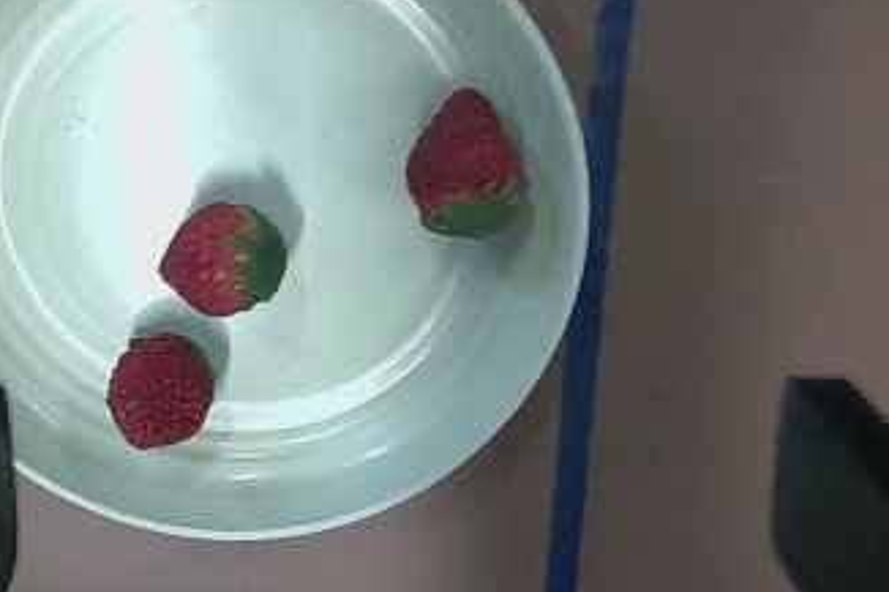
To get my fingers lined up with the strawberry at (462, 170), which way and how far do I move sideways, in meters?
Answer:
Best guess: 0.026 meters right.
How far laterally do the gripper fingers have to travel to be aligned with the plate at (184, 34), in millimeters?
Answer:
Close to 47 millimeters left.
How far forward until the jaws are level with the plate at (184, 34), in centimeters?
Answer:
Approximately 19.5 centimeters.
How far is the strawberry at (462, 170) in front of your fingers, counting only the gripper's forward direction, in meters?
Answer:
Something like 0.169 meters.
